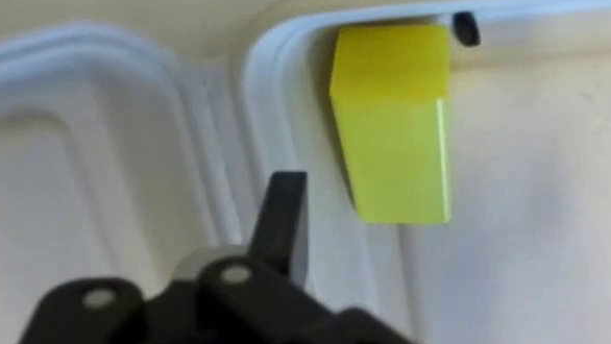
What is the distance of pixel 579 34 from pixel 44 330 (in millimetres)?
157

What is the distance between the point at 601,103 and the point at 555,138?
0.016 metres

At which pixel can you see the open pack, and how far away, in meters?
[555, 162], 0.222 meters

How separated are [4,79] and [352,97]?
92 millimetres

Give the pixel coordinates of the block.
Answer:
(398, 125)

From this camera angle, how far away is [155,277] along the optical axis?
25.0cm

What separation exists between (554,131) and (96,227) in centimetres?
14.1

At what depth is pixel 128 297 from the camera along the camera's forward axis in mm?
112

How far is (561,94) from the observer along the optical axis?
21.1cm

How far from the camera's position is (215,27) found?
239 millimetres

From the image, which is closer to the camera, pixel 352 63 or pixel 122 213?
pixel 352 63

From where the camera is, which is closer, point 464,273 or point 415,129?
point 415,129

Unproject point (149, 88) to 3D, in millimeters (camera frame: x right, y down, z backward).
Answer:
(-39, -22, -197)

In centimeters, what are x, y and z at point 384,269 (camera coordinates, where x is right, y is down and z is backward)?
(2.5, 3.1, -24.6)

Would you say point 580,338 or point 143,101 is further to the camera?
point 580,338

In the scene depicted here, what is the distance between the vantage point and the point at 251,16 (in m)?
0.235

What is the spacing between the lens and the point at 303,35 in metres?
0.191

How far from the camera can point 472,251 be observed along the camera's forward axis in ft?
0.789

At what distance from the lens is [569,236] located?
23.4 centimetres
